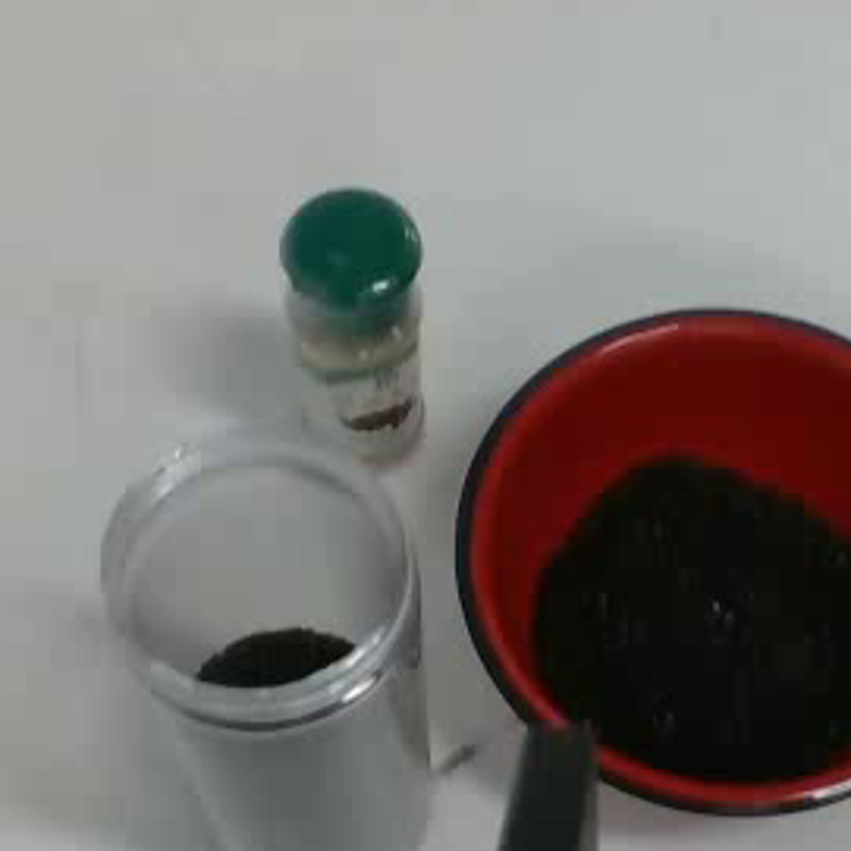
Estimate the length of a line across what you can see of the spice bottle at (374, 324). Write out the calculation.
Physical span ≈ 3.5 cm
Endpoints: (291, 326), (420, 323)
Apparent span = √((420 - 291)² + (326 - 323)²) = 129 px
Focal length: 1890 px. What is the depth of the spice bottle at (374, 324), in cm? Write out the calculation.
Depth = focal length · physical span / apparent span = 1890 · 3.5 / 129 = 51.3 cm
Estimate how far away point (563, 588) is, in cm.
56.1
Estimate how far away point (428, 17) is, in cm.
66.5
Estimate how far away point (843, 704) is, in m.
0.55
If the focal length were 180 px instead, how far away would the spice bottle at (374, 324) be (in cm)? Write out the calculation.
Depth = focal length · physical span / apparent span = 180 · 3.5 / 129 = 4.9 cm
